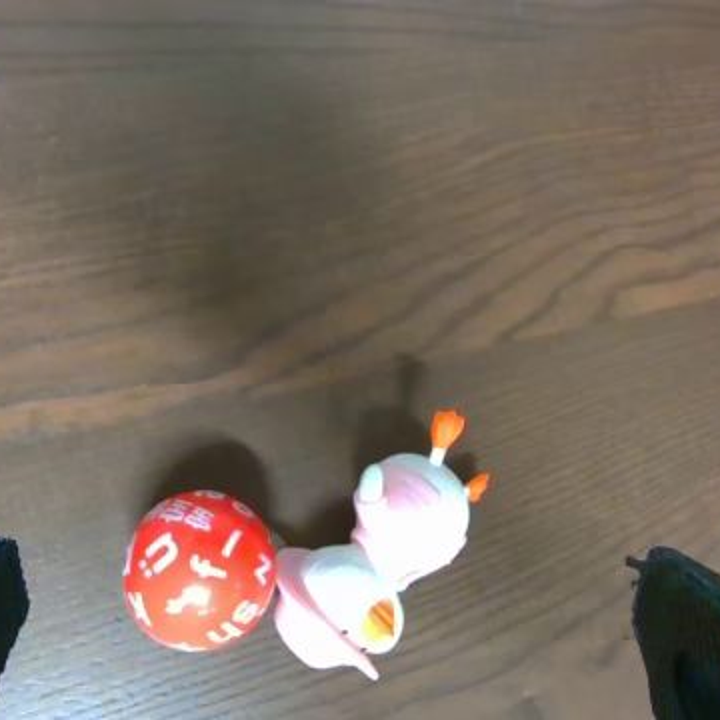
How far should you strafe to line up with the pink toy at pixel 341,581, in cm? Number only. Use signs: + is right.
0.8
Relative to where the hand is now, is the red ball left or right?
left
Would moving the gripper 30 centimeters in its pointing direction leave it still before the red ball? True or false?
False.
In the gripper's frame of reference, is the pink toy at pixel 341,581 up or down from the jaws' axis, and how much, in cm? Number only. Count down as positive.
13.0
